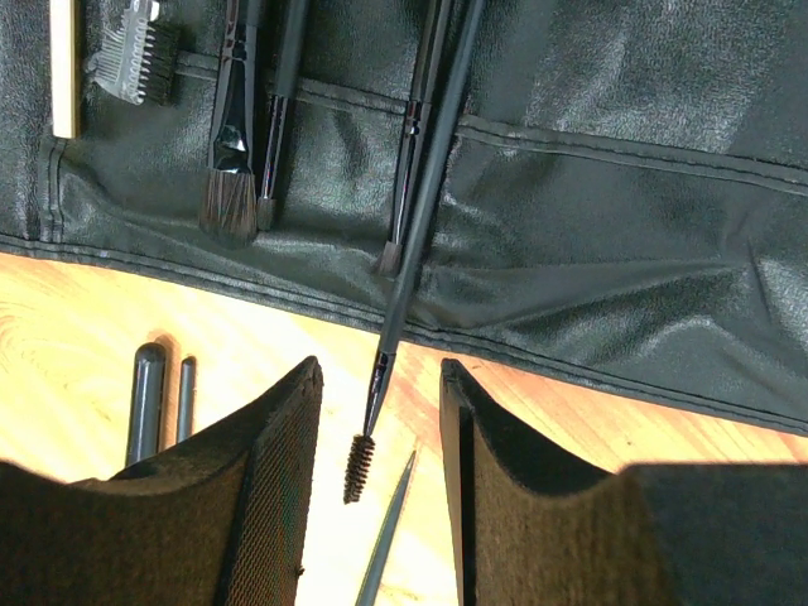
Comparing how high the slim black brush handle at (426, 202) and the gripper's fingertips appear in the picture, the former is higher.
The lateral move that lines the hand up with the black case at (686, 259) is 8.9 cm to the right.
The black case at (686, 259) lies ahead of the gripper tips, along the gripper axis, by 3.1 cm.
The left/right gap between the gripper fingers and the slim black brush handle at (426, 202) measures 1.2 cm to the right.
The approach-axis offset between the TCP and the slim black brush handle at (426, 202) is 4.5 cm.
